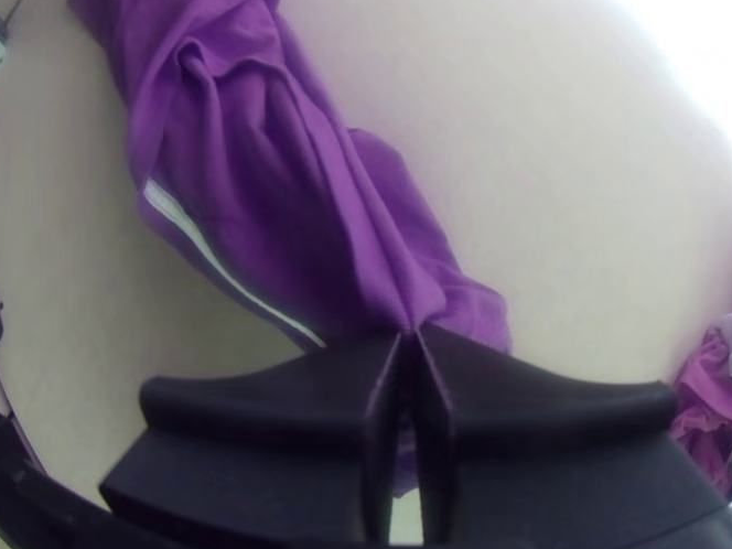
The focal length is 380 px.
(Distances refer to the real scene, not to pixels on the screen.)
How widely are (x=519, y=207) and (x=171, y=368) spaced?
0.832 ft

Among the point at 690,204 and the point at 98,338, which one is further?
the point at 690,204

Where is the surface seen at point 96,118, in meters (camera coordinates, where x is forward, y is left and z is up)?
(0.232, 0.226, 0.116)

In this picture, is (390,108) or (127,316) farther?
(390,108)

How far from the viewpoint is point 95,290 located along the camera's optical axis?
8.51 inches

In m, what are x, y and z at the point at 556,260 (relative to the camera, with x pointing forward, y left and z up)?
(0.237, -0.129, 0.007)

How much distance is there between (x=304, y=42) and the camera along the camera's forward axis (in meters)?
0.249

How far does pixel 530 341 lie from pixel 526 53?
23.7cm

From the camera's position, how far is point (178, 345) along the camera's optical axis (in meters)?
0.216

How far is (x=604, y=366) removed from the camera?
8.97 inches

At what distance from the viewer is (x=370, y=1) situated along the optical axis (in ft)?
0.850

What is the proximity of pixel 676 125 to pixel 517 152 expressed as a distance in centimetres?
21.3

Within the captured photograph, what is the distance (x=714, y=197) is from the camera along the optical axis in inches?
10.09

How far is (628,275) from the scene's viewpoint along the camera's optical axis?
238mm

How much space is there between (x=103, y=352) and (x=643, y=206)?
425 mm

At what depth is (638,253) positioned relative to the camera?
24.2cm

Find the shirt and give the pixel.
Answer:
(267, 197)
